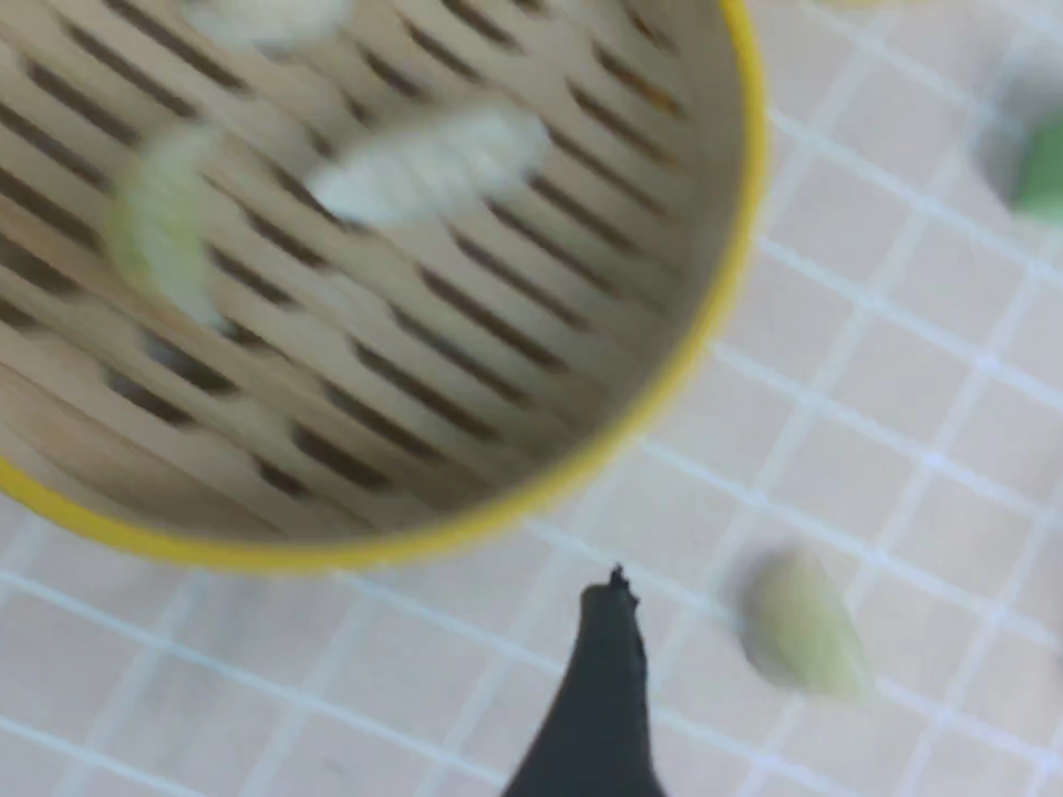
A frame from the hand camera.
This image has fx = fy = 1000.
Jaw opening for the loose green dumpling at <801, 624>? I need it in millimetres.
35 mm

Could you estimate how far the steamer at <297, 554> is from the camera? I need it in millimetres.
244 mm

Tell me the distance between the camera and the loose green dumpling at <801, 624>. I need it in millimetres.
324 mm

